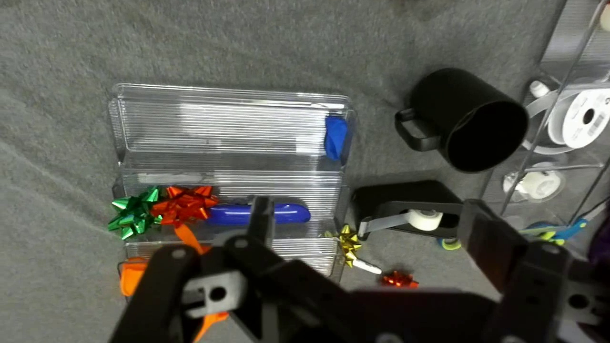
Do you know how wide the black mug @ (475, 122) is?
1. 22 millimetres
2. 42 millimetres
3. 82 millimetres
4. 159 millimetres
3
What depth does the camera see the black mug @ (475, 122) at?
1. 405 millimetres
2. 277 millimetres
1
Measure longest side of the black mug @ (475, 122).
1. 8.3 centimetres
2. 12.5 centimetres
2
